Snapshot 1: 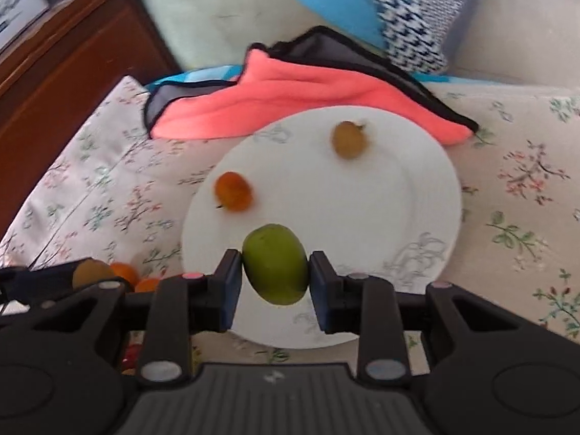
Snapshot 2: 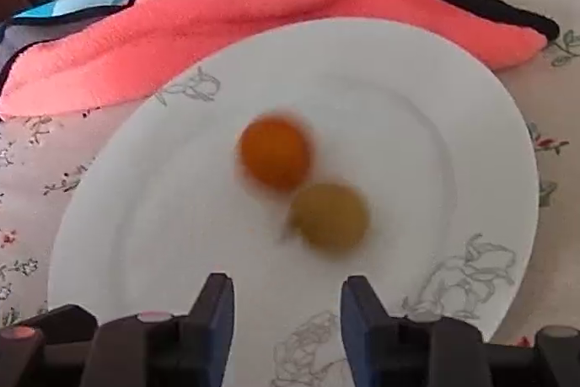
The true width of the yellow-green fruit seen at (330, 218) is 3.2 centimeters.
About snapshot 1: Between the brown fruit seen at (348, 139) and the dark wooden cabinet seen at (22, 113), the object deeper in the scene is the dark wooden cabinet.
